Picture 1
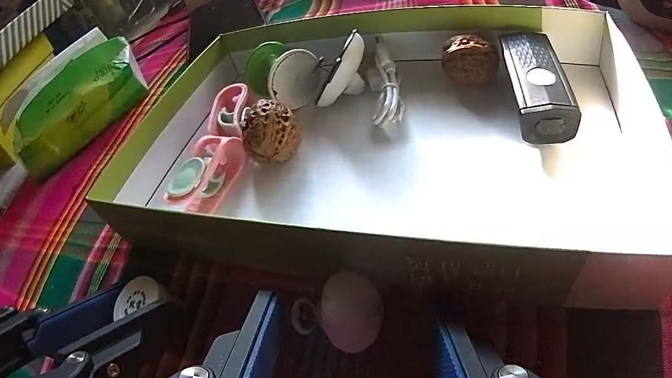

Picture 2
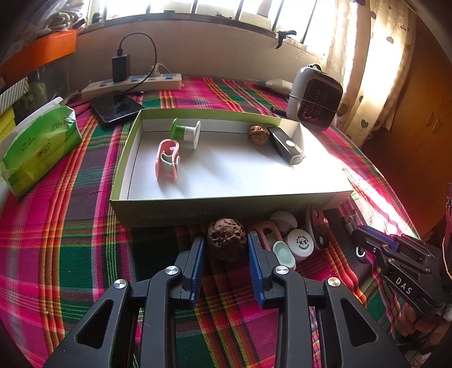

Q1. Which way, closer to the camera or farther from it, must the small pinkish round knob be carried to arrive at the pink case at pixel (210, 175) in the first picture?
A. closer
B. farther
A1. B.

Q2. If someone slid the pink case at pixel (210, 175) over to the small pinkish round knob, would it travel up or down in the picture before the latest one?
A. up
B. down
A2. B.

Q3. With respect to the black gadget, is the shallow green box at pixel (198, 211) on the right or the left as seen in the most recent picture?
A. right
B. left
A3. B.

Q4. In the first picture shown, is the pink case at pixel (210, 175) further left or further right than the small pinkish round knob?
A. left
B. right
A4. A.

